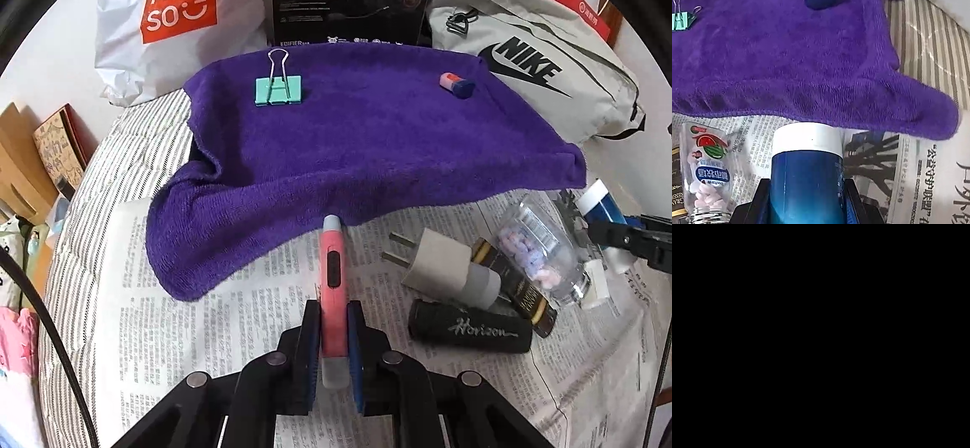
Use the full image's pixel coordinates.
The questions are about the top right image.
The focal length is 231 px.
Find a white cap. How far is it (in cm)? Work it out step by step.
Pixel: (807, 137)
Endpoints: (773, 138), (841, 140)
Size in the image = sqrt((841 - 773)^2 + (140 - 138)^2) = 68 px
Actual size: about 3.2 cm
Depth = focal length * actual size / size in the image = 231 * 3.2 / 68 = 10.9 cm
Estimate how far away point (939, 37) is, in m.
0.186
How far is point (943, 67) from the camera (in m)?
0.171
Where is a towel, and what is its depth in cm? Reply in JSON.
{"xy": [765, 51], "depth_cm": 21.0}
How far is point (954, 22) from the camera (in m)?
0.192
